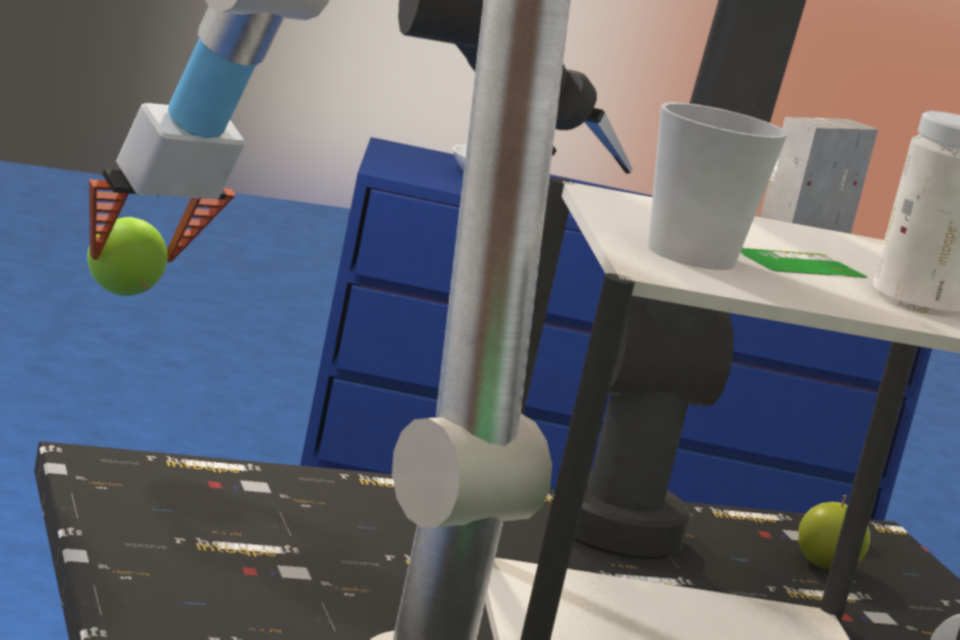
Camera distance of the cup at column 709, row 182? 1.40 meters
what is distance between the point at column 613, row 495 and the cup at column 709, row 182 0.46 meters
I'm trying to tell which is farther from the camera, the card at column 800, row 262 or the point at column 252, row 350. the point at column 252, row 350
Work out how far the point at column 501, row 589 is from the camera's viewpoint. 1.63 meters
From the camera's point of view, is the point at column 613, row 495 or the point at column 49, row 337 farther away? the point at column 49, row 337
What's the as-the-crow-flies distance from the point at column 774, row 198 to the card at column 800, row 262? 1.77 meters
